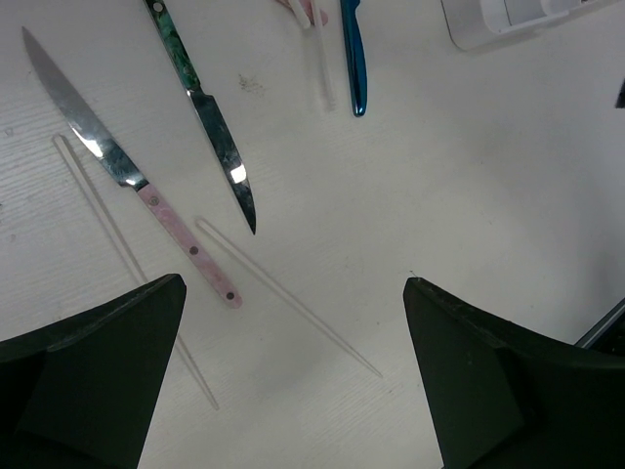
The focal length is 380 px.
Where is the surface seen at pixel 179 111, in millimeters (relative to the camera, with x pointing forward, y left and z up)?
(283, 97, 96)

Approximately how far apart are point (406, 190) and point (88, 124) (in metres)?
0.276

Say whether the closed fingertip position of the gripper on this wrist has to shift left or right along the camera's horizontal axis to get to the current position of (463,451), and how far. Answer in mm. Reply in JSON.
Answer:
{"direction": "right", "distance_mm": 45}

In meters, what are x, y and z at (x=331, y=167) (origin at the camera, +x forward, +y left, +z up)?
(0.340, -0.020, 0.065)

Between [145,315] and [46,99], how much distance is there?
21.3 cm

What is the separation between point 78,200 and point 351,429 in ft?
1.000

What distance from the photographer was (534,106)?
0.456 m

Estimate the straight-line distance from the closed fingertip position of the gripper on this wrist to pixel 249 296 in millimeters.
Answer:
172

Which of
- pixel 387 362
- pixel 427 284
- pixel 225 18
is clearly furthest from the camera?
pixel 387 362

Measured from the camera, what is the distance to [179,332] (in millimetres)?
291

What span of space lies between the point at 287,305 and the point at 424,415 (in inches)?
8.07

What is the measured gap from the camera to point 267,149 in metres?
0.314

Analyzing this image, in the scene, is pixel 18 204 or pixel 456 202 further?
pixel 456 202

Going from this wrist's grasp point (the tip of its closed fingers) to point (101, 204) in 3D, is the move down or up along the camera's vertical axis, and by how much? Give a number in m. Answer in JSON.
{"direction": "up", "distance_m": 0.042}

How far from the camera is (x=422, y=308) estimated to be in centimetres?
13.0

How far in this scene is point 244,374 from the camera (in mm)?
314

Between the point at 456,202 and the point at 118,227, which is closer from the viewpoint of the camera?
the point at 118,227

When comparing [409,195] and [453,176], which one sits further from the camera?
[453,176]

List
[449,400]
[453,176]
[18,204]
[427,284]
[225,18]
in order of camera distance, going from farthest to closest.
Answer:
[453,176]
[225,18]
[18,204]
[427,284]
[449,400]

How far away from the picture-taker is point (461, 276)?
0.415 meters

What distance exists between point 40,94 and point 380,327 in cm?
32.9

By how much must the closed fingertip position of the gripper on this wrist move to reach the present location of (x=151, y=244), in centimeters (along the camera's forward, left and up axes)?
(13.0, 11.0, 1.4)

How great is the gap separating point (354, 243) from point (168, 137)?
18.1 centimetres

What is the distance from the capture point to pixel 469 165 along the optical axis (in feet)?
1.358

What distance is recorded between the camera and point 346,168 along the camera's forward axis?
1.139ft

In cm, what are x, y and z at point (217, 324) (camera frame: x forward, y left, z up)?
(30.3, 7.3, -6.7)

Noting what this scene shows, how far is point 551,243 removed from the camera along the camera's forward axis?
0.482 metres
